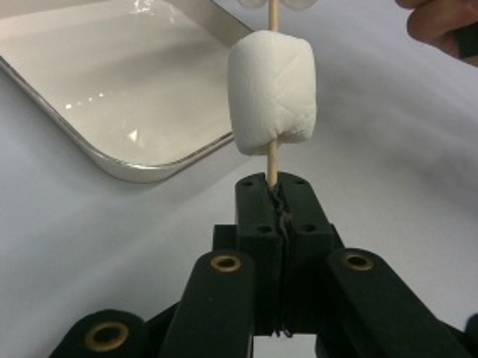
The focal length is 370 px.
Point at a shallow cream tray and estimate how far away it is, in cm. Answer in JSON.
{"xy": [114, 53], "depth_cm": 21.8}
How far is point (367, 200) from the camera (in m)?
0.211
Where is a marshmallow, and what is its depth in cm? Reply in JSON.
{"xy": [271, 70], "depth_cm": 9.7}
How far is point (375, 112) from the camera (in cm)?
27.1
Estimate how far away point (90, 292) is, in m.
0.133
